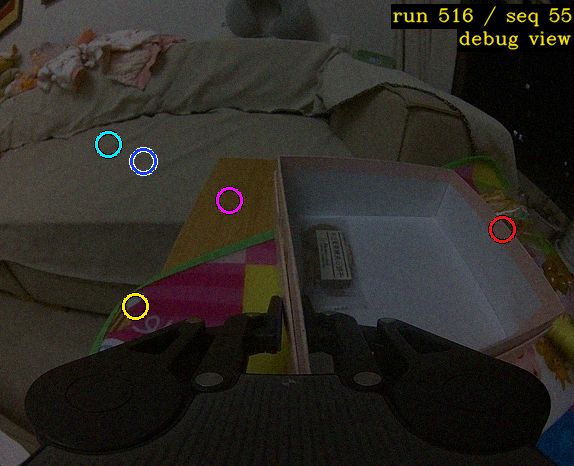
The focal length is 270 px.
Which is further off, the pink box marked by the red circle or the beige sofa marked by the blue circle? the beige sofa
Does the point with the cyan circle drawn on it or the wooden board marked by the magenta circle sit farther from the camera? the point with the cyan circle drawn on it
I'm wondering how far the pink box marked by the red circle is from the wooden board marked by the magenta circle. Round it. about 29 cm
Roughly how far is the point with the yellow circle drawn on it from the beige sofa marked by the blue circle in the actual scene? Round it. about 46 cm
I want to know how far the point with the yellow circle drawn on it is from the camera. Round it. about 18 cm
